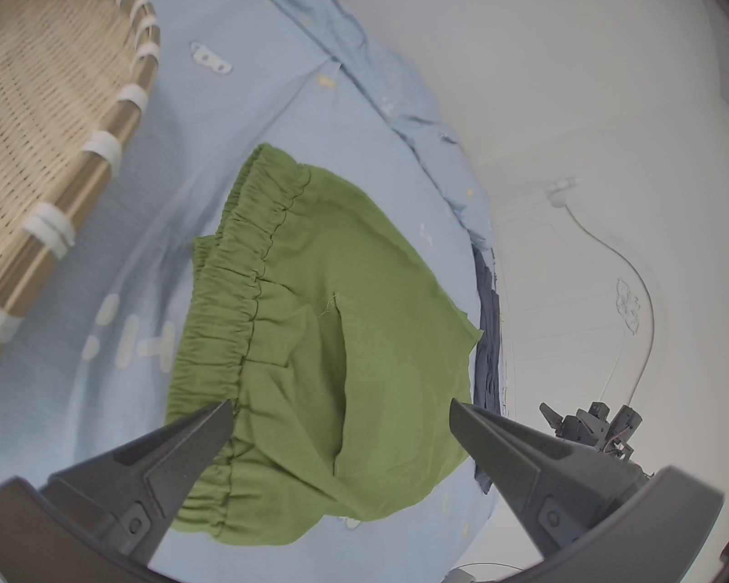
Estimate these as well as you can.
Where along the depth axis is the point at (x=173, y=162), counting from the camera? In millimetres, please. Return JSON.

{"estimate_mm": 109}

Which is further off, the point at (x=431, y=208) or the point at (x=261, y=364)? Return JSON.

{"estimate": "point at (x=431, y=208)"}

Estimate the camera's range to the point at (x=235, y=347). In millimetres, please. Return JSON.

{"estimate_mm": 95}

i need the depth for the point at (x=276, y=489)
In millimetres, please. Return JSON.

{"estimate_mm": 86}

